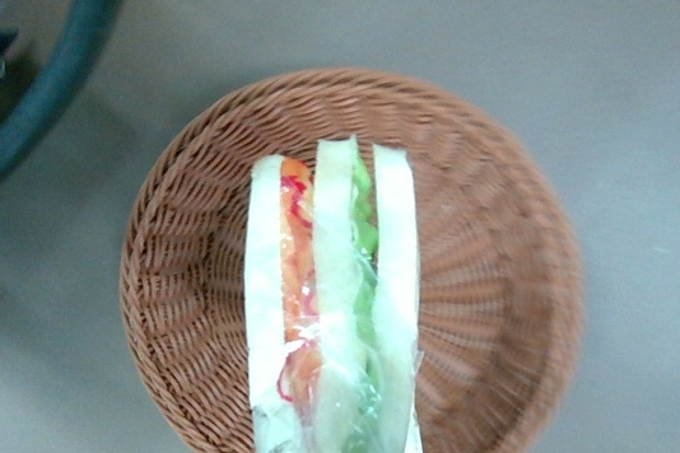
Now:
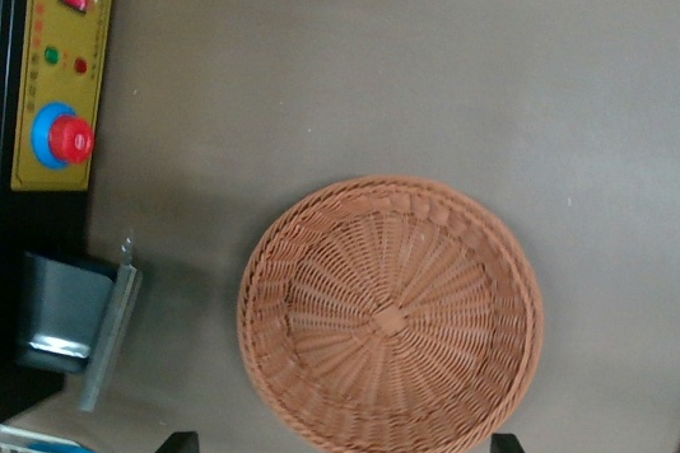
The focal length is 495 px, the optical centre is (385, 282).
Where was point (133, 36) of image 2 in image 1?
out of view
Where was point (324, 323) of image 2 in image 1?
hidden
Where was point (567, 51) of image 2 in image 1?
out of view
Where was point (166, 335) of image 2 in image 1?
[35, 186]
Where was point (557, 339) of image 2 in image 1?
[553, 419]
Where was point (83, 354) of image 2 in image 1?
out of view
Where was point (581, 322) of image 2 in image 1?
[594, 411]
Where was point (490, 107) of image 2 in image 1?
[620, 71]
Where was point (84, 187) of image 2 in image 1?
out of view
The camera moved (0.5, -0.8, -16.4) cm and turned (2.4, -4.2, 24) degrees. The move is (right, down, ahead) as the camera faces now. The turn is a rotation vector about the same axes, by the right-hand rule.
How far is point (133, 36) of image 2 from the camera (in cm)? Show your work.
In image 1: out of view, so can't triangulate
Depth by eye ≈ 48.7 cm
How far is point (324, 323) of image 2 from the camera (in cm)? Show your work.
In image 1: hidden, so can't triangulate
Depth by eye ≈ 52.1 cm
